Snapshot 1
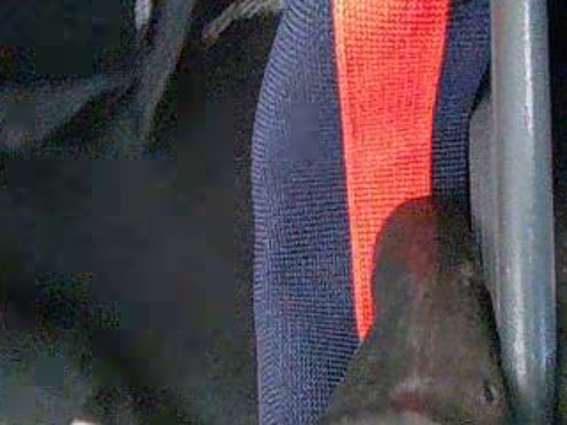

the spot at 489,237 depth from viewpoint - 3 in
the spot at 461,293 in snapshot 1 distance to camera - 3 in
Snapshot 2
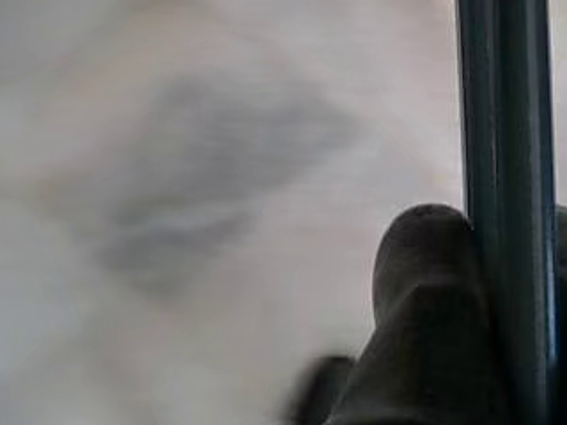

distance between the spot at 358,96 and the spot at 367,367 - 24 in
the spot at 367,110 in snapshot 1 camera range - 4 in
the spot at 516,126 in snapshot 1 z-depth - 3 in
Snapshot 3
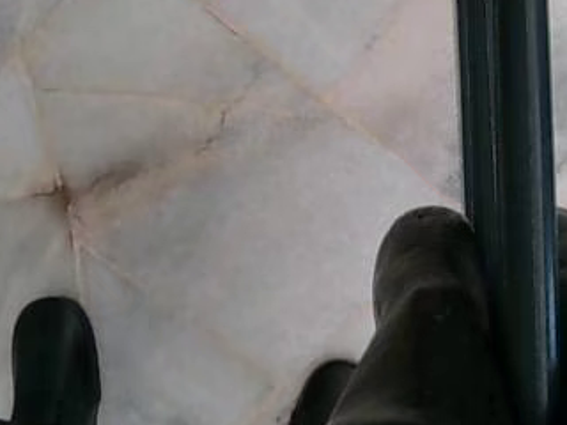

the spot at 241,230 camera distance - 26 in
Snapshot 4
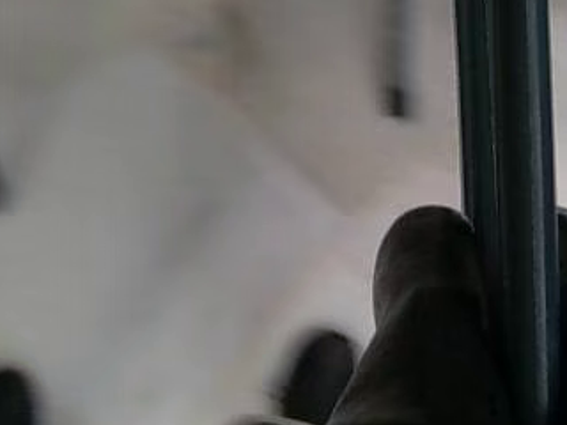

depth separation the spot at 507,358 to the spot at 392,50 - 21 in
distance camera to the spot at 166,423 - 25 in
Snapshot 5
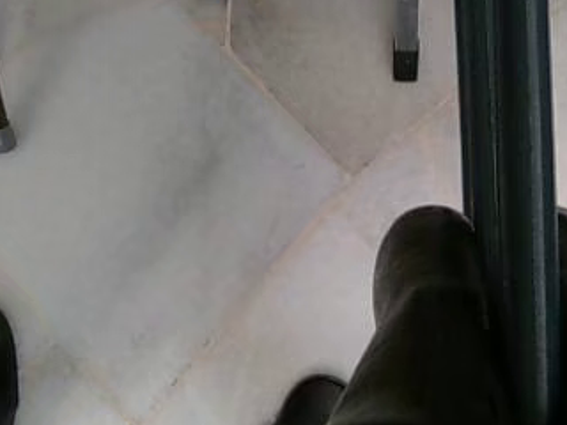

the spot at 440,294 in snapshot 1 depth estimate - 3 in
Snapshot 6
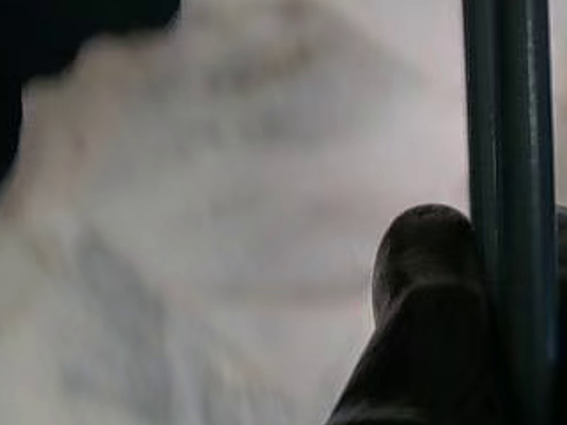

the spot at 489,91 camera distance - 3 in
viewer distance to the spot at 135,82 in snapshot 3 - 27 in
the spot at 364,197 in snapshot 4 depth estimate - 25 in
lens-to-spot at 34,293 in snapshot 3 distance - 26 in
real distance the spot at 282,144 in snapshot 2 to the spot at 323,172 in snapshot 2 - 2 in
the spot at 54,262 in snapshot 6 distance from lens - 29 in
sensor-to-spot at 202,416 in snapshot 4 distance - 24 in
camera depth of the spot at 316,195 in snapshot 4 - 25 in
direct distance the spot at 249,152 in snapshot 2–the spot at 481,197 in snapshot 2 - 24 in
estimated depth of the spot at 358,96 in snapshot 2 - 26 in
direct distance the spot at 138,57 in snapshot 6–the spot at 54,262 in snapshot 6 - 9 in
